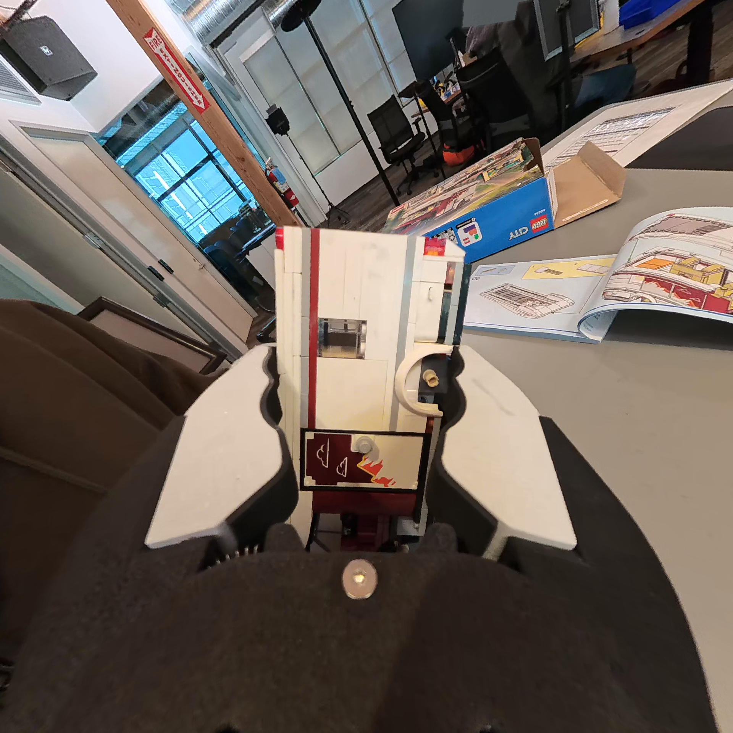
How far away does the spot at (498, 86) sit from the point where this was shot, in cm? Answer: I'd say 179.8cm.
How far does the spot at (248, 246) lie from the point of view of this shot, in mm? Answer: Roughly 3780mm.
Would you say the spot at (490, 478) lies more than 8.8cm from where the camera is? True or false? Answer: False.
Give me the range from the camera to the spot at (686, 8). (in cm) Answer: It's about 141.5cm away.
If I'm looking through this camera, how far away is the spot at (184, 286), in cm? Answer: Roughly 311.8cm from the viewpoint.
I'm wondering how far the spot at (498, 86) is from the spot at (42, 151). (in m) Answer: 3.431m or so.
